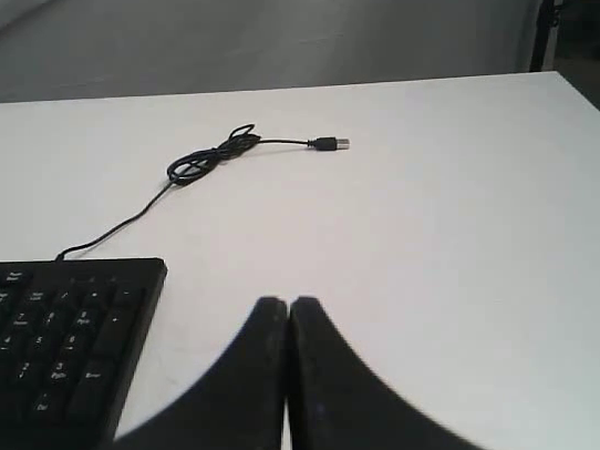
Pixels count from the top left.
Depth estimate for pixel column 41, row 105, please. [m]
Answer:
0.625
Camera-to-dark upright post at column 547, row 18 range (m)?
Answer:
0.972
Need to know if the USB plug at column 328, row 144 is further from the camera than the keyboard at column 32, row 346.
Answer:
yes
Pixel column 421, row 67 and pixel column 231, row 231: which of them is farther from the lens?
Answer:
pixel column 421, row 67
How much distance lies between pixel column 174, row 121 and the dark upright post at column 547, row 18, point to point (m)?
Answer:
0.736
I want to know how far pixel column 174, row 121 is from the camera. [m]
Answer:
0.573
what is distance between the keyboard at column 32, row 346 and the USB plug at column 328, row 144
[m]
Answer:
0.303
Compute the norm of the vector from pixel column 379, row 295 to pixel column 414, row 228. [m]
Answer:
0.076
